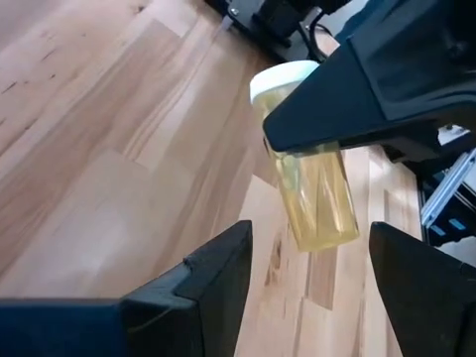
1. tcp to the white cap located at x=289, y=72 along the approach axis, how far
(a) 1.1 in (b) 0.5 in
a
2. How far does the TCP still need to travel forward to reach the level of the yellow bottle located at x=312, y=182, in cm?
1.5 cm.
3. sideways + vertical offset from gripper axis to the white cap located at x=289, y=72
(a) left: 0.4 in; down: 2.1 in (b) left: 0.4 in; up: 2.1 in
b
